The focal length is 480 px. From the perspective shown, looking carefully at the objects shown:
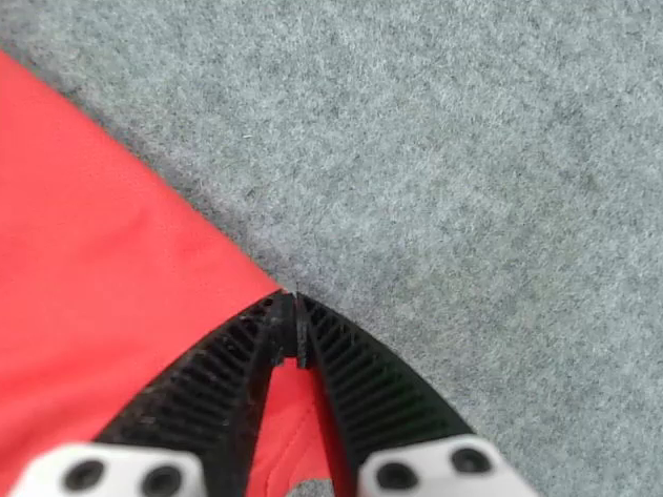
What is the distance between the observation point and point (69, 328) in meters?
0.15

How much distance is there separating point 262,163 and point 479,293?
107mm

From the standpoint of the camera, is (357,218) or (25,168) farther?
(357,218)

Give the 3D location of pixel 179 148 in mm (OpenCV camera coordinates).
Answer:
(-55, -36, 170)

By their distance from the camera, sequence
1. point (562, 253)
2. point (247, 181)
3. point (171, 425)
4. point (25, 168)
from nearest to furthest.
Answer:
point (171, 425)
point (25, 168)
point (247, 181)
point (562, 253)

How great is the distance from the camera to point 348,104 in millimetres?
183

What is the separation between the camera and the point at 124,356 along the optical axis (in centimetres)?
15.7

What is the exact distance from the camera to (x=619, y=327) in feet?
0.74

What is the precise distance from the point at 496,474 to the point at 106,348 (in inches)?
5.05

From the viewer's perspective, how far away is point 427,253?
198 millimetres

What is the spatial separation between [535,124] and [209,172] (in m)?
0.14

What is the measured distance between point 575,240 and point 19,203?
0.22 m

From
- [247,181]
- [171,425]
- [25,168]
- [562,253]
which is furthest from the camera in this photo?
[562,253]

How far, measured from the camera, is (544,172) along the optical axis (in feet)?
0.68

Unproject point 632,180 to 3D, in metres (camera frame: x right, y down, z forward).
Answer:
(0.135, -0.031, 0.217)

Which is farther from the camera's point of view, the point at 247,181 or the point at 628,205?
the point at 628,205

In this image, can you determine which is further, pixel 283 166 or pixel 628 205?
pixel 628 205

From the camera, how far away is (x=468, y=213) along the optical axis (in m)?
0.20

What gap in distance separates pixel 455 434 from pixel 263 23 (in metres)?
0.15

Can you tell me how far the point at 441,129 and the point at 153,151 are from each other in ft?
0.36

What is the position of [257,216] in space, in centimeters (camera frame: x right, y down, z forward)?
(-2.8, -1.2, 18.0)

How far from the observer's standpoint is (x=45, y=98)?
0.481ft

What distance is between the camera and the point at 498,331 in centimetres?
21.1
